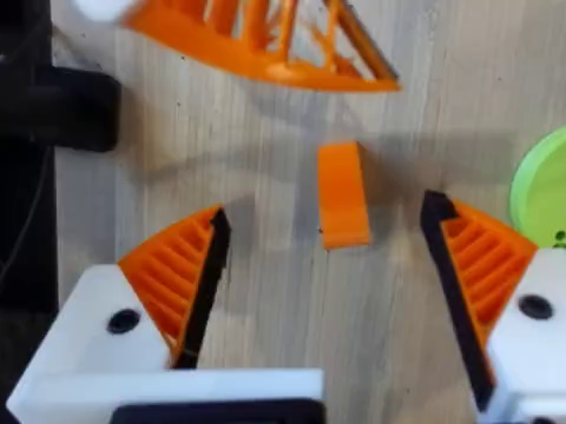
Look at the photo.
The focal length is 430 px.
Query: Depth reading at the spot at 282,220 in cm?
Result: 27
Query: Depth reading at the spot at 412,92 in cm?
Result: 25
Query: Depth reading at the spot at 315,157 in cm?
Result: 26
Query: Depth reading at the spot at 379,230 in cm?
Result: 27
Query: Depth reading at the spot at 87,139 in cm?
Result: 26
Query: Depth reading at the spot at 333,153 in cm?
Result: 22
